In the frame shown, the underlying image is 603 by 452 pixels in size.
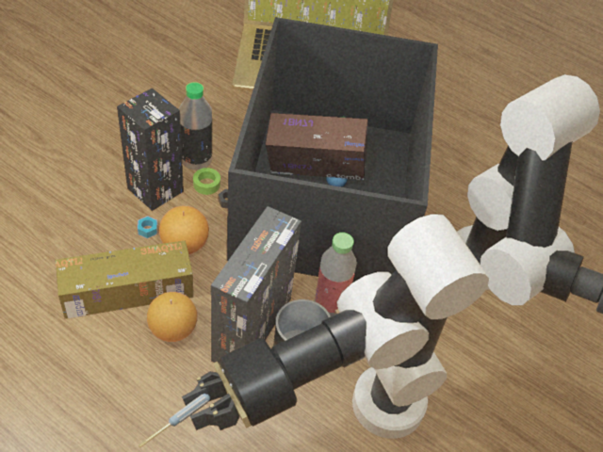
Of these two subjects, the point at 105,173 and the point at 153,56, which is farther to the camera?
the point at 153,56

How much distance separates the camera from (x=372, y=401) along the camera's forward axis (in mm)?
1135

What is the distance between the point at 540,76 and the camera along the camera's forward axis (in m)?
1.721

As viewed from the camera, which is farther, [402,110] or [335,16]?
[335,16]

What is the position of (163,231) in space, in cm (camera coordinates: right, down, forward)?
(-22.8, 0.9, 127.7)

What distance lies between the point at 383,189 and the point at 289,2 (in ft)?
1.716

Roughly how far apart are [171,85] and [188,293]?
1.752 ft

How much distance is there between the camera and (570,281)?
107.5 cm

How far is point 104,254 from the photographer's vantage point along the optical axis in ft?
4.015

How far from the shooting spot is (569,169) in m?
1.538

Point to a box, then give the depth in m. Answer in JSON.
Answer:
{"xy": [254, 283], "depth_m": 1.044}

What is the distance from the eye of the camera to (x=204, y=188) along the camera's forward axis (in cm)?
140.0

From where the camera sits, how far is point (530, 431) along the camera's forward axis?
116.4cm

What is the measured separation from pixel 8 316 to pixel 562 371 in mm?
883

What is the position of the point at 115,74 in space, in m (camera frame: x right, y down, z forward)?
(-0.385, -0.313, 1.602)

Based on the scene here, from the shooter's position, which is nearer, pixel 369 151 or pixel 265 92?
pixel 265 92

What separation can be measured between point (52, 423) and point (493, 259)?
2.214ft

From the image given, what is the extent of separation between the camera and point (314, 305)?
1179 millimetres
